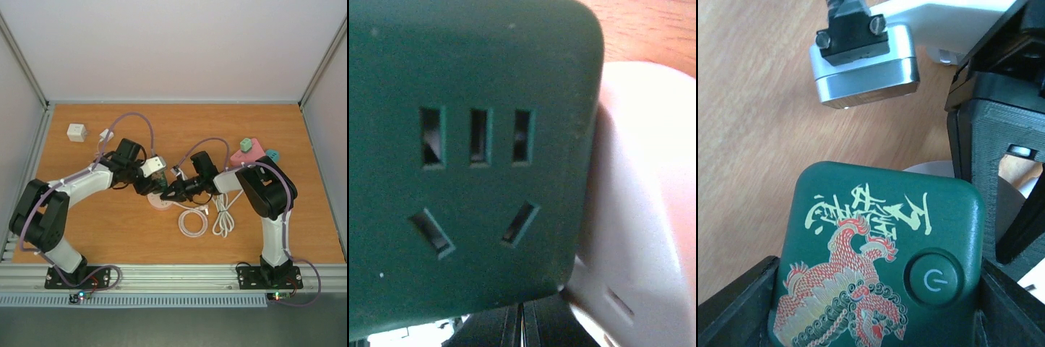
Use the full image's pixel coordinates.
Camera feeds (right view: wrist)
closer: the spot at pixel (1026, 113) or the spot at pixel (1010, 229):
spot at pixel (1026, 113)
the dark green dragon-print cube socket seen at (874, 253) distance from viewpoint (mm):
79
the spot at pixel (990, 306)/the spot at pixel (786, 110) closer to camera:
spot at pixel (990, 306)
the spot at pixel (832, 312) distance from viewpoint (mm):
78
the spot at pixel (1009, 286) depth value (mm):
71
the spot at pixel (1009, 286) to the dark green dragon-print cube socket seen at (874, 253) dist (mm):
35
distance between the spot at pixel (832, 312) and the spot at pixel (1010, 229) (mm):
89
